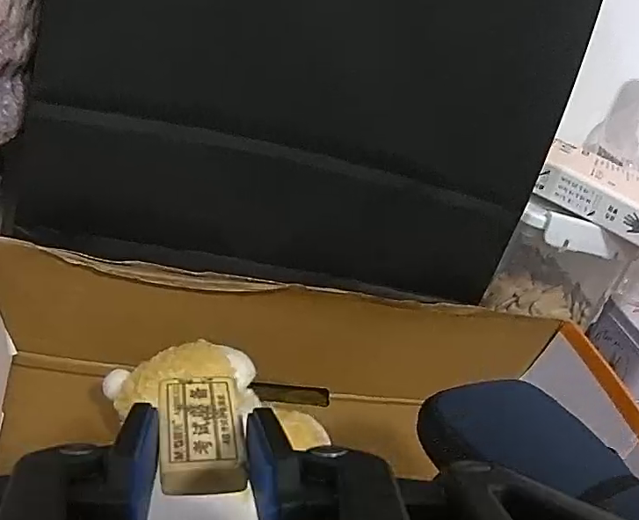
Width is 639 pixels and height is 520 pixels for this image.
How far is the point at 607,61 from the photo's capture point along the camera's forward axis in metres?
0.435

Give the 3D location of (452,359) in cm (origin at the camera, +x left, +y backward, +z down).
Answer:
(-7.6, -36.3, 5.5)

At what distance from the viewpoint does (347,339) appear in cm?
33.6

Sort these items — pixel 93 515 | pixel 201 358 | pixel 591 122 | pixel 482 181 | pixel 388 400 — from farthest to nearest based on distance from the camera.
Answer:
pixel 591 122, pixel 388 400, pixel 482 181, pixel 201 358, pixel 93 515

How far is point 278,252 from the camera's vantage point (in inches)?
12.99

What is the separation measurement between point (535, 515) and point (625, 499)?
123 mm

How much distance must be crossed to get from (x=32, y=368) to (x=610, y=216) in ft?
1.066

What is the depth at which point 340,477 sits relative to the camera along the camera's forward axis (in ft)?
0.328

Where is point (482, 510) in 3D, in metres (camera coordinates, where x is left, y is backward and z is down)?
(-0.024, -0.086, 0.035)

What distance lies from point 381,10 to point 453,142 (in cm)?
7.4

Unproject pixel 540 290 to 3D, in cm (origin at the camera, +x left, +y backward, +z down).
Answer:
(-14.0, -39.7, 1.9)

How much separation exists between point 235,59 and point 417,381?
0.660 ft

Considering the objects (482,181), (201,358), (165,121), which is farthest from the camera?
(482,181)

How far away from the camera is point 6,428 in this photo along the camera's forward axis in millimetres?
261

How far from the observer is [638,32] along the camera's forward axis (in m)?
0.427

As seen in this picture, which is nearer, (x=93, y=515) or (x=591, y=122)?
(x=93, y=515)

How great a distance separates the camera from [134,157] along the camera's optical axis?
292 millimetres

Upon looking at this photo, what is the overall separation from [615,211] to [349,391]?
185 millimetres

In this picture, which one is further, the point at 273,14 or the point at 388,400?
the point at 388,400

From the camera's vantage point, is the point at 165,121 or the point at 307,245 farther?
the point at 307,245

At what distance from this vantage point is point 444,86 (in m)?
0.300

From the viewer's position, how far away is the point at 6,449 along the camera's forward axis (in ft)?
0.825

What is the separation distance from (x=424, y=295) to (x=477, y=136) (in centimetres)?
9.2
